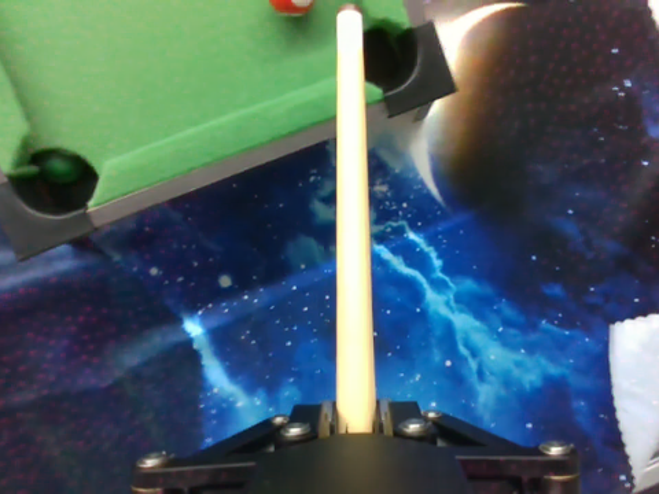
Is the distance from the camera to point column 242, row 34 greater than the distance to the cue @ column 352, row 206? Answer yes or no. Yes.
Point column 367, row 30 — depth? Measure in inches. 12.8 in or so.
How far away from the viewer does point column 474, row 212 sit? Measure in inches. Approximately 15.5 in.
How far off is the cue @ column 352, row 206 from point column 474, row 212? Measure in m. That's roughly 0.224 m.
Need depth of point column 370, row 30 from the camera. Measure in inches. Around 12.8 in.
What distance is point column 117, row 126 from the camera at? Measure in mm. Roughly 317 mm.
